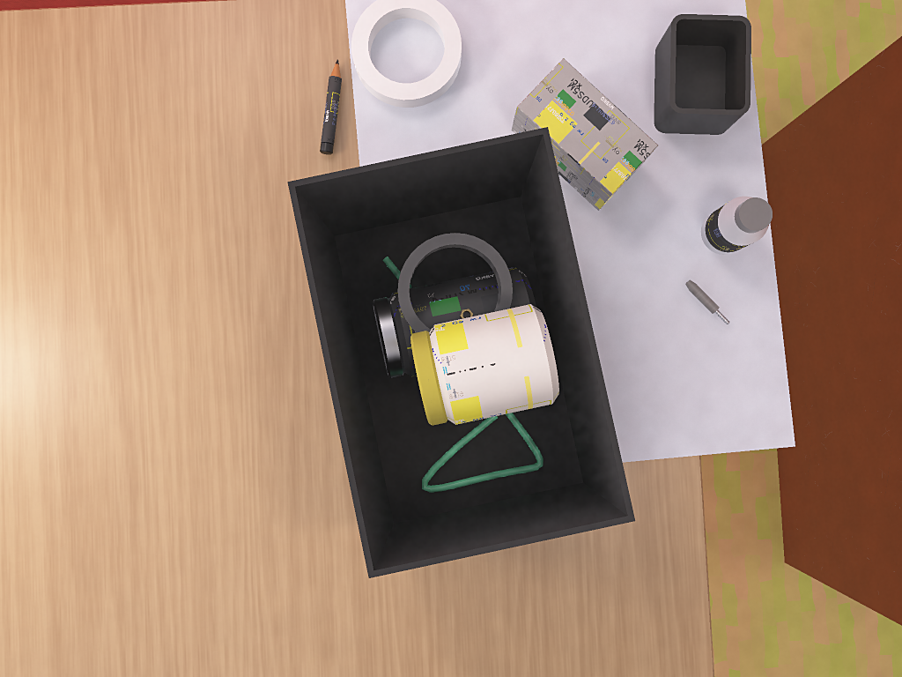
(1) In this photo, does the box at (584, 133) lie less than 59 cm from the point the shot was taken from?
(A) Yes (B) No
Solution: B
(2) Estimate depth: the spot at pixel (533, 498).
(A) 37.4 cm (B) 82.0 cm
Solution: B
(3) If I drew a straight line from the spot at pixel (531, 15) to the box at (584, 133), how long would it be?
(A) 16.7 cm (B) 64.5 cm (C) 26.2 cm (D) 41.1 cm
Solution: A
